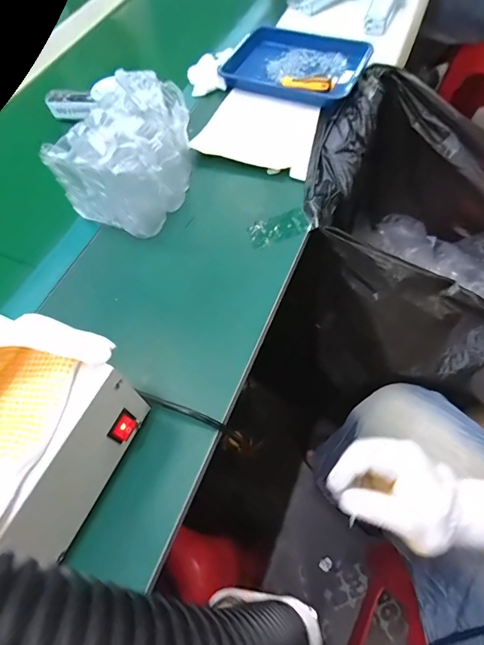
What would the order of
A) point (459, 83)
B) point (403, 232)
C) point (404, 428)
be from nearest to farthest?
point (404, 428) → point (403, 232) → point (459, 83)

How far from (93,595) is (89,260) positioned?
17.99 inches

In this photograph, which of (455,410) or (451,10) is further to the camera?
(451,10)

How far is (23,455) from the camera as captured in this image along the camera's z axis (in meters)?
0.253

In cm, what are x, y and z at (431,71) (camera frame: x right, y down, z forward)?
(69.4, -91.8, 140.7)

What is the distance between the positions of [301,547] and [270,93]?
0.974 meters

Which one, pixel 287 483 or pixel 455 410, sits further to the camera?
pixel 287 483

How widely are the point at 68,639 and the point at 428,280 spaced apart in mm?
542

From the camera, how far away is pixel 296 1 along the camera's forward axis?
0.724m

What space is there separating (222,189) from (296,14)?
485mm

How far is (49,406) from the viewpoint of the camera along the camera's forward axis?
26.9cm

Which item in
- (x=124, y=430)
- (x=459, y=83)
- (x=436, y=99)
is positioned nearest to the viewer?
(x=124, y=430)

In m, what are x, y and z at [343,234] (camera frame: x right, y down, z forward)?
(0.128, -0.110, 0.484)

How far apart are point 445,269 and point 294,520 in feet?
2.299

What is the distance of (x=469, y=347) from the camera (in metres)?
0.538

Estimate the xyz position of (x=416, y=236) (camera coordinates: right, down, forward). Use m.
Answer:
(0.398, -0.195, 0.876)

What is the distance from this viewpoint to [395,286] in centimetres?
49.5

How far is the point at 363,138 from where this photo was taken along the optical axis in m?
0.548

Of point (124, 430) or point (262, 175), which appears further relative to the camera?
point (262, 175)

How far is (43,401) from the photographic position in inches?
10.62

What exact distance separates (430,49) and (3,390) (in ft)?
5.415

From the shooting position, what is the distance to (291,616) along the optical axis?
13.4 cm

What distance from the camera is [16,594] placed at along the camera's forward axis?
64mm
